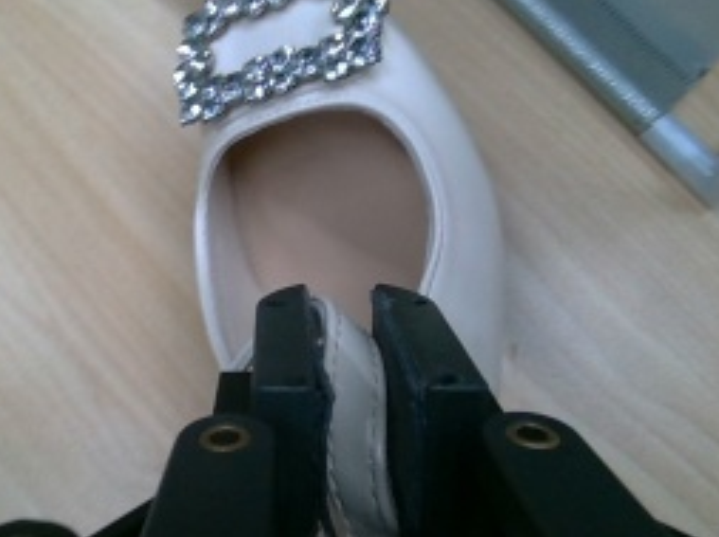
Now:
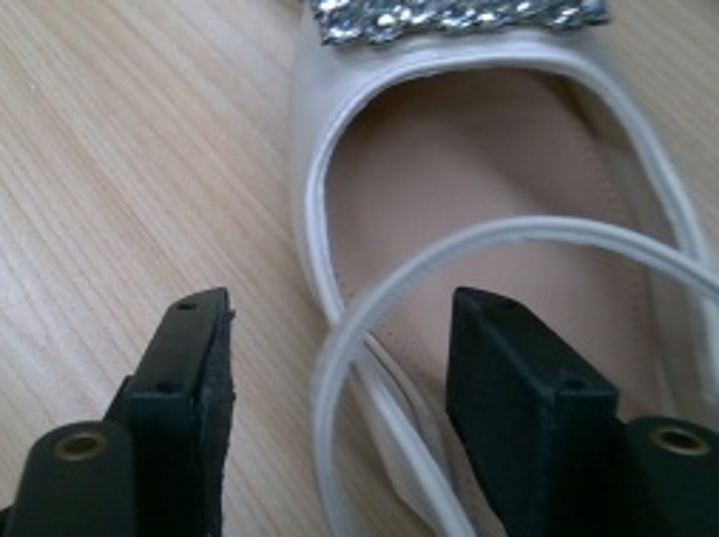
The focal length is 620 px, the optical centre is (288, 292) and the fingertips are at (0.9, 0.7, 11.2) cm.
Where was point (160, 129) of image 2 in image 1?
[137, 151]
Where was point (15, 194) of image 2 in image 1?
[18, 204]
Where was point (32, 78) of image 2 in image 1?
[27, 109]
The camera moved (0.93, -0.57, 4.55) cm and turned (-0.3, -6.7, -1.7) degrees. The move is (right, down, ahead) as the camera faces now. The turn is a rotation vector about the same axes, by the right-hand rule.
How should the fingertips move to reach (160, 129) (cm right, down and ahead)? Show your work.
Same point in image 1: (137, 151)
Lens distortion: small
Without the rotation = (137, 151) rotated by (0.3, 6.7, 1.7) degrees = (216, 147)
Shift in x = 216 - 160 = 56 px
Pixels from centre = 216 - 288 = -72 px
Depth = (focal length * move right - pixels from centre * move ahead) / shift = (620 * 0.93 - (-72) * 4.55) / 56 = (576.6 - (-327.6)) / 56 = 904.2 / 56 = 16.1 cm
Right of the camera = (x - centre x) * depth / focal length = (160 - 288) * 16.1 / 620 = -3.3 cm
Down from the camera = (y - centre y) * depth / focal length = (129 - 292) * 16.1 / 620 = -4.2 cm
Offset = (right, down, depth) - fingertips = (-3.3, -4.2, 16.1) - (0.9, 0.7, 11.2) = (-4.2, -4.9, 4.9) cm
Between the fingers? no
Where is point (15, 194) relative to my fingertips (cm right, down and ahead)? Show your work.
Same point in image 1: (18, 204)
Lens distortion: small
Without the rotation = (18, 204) rotated by (0.3, 6.7, 1.7) degrees = (103, 198)
Shift in x = 103 - 15 = 88 px
Pixels from centre = 103 - 288 = -185 px
Depth = (focal length * move right - pixels from centre * move ahead) / shift = (620 * 0.93 - (-185) * 4.55) / 88 = (576.6 - (-841.75)) / 88 = 1418.35 / 88 = 16.1 cm
Right of the camera = (x - centre x) * depth / focal length = (15 - 288) * 16.1 / 620 = -7.1 cm
Down from the camera = (y - centre y) * depth / focal length = (194 - 292) * 16.1 / 620 = -2.5 cm
Offset = (right, down, depth) - fingertips = (-7.1, -2.5, 16.1) - (0.9, 0.7, 11.2) = (-8.0, -3.2, 4.9) cm
Between the fingers? no
